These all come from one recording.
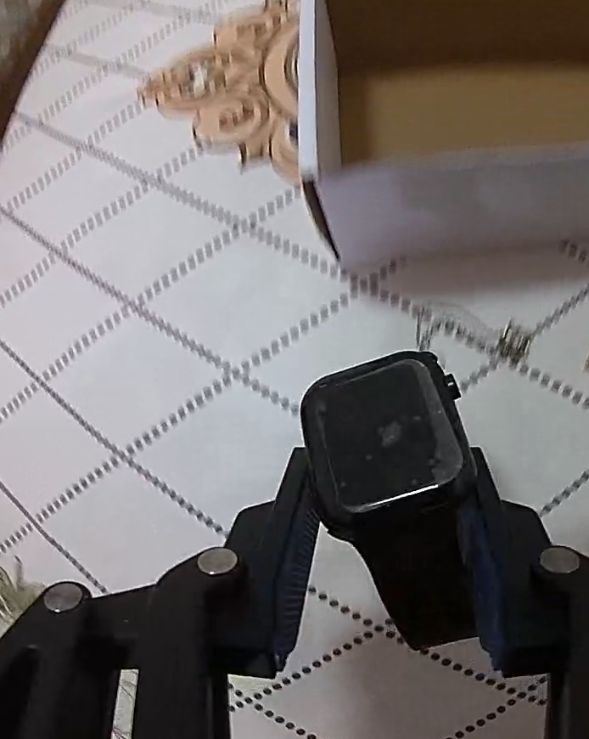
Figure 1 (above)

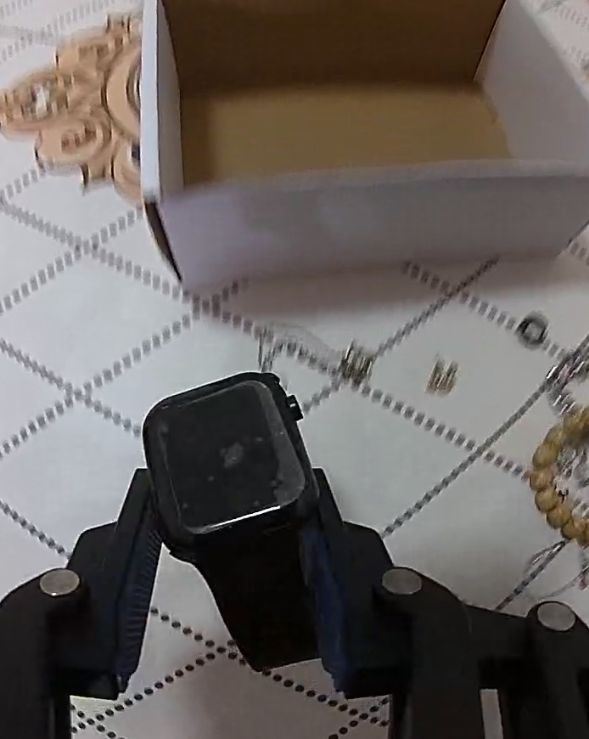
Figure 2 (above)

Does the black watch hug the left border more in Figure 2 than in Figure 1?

Yes

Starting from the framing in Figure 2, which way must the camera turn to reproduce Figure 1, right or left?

Left

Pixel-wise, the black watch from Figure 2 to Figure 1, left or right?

Right

